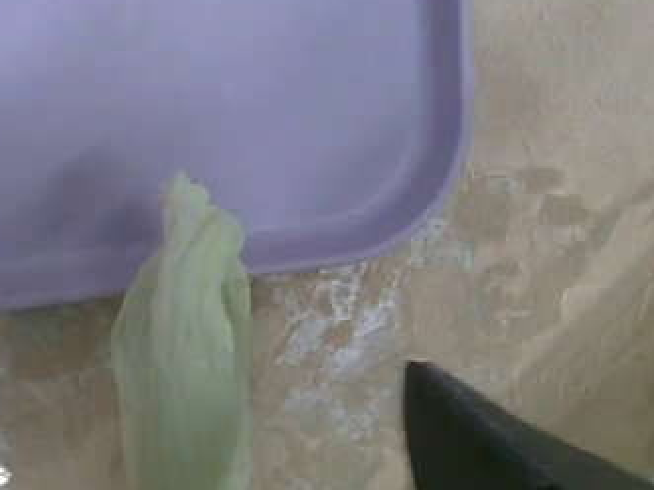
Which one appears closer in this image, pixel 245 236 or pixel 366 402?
pixel 245 236

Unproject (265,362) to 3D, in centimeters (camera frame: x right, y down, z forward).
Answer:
(-1.6, 3.1, 20.2)

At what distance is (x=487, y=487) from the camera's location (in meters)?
0.10

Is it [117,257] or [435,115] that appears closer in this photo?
[117,257]

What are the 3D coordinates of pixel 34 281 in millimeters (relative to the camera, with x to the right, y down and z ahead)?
(-69, 9, 174)

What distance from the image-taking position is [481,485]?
103mm

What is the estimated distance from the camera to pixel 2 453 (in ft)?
0.59

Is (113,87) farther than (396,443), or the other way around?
(396,443)

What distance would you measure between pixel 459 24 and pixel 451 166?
0.113 ft

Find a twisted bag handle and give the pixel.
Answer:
(182,419)

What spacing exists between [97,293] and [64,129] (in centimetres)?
3.9

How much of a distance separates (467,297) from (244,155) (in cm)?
7.6

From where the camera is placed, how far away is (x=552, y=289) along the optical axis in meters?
0.23

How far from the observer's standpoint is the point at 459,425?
11.6 centimetres

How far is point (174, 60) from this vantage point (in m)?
0.18

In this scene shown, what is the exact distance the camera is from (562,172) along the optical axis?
0.22 metres

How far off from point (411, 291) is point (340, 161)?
0.139ft

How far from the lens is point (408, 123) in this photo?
0.20 m
